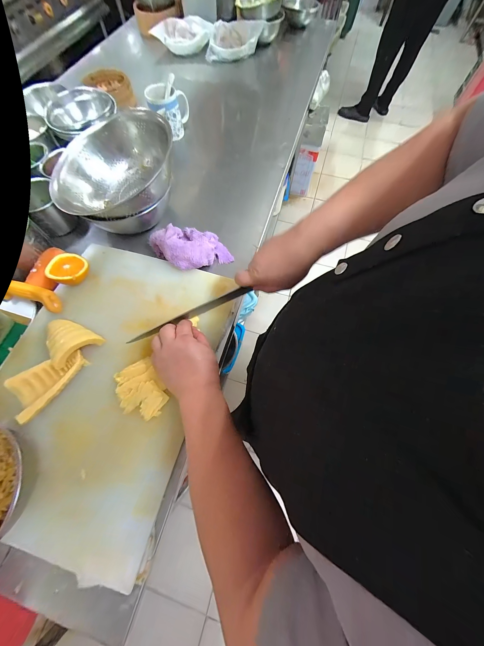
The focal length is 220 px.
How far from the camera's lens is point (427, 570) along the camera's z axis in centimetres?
10.5

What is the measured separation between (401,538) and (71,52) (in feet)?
8.62

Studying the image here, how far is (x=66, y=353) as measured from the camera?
1.170 ft

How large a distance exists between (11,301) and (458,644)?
2.195 ft

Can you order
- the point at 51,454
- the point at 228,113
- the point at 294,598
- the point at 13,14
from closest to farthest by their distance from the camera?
the point at 294,598, the point at 51,454, the point at 228,113, the point at 13,14

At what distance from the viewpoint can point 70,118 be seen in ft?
1.86

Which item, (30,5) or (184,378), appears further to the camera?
(30,5)

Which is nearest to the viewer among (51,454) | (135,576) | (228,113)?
(135,576)

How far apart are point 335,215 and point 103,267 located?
450 mm

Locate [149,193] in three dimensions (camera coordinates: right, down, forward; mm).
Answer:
(-183, -255, 439)

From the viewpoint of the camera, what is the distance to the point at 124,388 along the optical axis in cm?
36.2

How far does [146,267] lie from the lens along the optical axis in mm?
463

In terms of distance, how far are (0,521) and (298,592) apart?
38.2cm

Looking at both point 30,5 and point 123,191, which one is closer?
point 123,191

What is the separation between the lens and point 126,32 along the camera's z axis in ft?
4.31

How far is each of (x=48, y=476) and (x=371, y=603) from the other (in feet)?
1.39

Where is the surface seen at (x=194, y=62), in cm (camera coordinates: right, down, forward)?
(-17.3, -95.3, 81.1)

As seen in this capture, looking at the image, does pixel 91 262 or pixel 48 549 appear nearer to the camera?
pixel 48 549

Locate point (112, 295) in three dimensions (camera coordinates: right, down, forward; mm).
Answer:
(-253, -54, 433)

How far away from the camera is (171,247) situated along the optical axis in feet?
1.46

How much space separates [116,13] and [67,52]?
1.696 ft

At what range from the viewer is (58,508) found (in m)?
0.31

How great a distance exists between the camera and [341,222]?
283 millimetres
